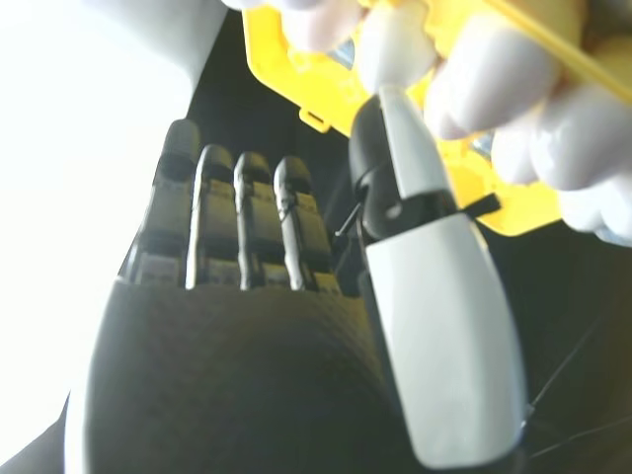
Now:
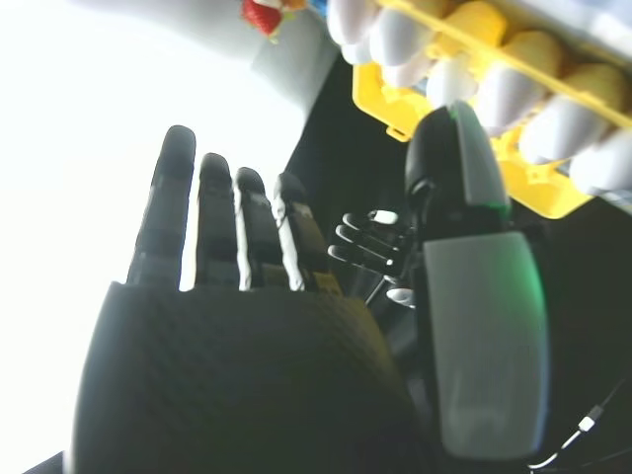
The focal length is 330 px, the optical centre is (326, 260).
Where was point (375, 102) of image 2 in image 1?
[279, 71]
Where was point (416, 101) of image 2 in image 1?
[337, 74]
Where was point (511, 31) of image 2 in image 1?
out of view
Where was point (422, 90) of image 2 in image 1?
[345, 59]
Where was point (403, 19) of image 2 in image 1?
out of view
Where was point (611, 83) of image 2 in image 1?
out of view
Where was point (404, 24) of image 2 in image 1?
out of view
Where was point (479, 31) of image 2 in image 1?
out of view
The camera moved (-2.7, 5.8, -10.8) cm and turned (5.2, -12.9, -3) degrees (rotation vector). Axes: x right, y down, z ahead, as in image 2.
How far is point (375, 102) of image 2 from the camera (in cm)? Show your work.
In image 1: (279, 71)
Lens distortion: small
With the camera's turn undone = (279, 71) rotated by (-5.2, 12.9, 3) degrees = (363, 109)
Shift in x = 363 - 375 = -12 px
Pixels from centre = 363 - 326 = 37 px
Depth = (focal length × move right - pixels from centre × move ahead) / shift = (330 × (-2.7) - 37 × (-10.8)) / (-12) = (-891 - (-399.6)) / (-12) = -491.4 / (-12) = 40.9 cm
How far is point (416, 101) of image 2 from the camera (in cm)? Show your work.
In image 1: (337, 74)
Lens distortion: small
With the camera's turn undone = (337, 74) rotated by (-5.2, 12.9, 3) degrees = (420, 109)
Shift in y = 109 - 101 = 8 px, too small to triangulate
Estimated depth ≈ 39.3 cm
